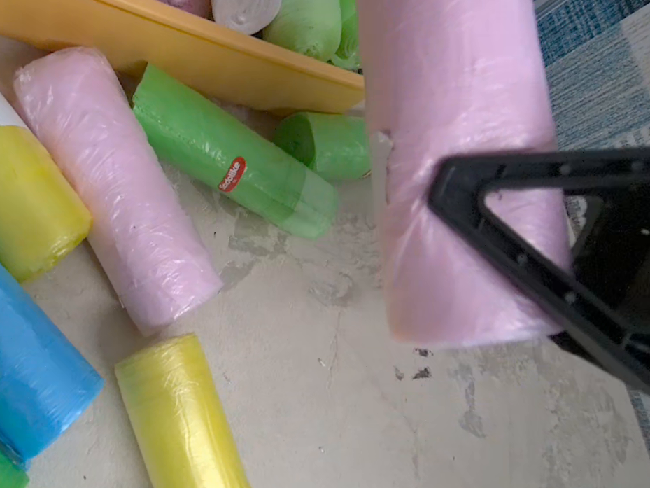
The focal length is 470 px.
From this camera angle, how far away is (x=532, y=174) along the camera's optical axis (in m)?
0.152

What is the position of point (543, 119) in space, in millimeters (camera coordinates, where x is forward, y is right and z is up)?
(173, 65, 36)

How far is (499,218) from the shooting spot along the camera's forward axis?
0.155 meters

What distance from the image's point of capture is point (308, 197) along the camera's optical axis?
0.300 metres

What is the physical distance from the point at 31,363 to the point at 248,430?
138 millimetres

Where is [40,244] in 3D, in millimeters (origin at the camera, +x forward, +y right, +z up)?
(179, -120, 0)

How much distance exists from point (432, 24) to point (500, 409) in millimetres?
358

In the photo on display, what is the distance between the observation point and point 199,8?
28.0 centimetres

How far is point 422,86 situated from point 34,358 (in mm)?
165

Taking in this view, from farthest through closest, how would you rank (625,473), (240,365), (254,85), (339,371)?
(625,473), (339,371), (254,85), (240,365)

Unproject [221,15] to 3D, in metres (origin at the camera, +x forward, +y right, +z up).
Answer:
(0.268, -0.060, 0.120)

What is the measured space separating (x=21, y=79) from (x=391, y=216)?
0.176 metres

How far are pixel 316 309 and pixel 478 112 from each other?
0.625 ft

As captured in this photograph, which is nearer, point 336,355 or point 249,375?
point 249,375

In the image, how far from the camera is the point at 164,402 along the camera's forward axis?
0.198m

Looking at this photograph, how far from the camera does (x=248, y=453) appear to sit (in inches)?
10.13

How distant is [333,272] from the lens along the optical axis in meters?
0.352

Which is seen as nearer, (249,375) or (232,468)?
(232,468)

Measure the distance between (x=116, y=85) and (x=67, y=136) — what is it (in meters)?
0.038

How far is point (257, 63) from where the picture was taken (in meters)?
0.277

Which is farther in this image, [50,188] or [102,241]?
[102,241]

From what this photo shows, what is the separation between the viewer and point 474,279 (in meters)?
0.153

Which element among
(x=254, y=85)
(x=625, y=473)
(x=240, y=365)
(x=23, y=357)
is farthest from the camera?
(x=625, y=473)
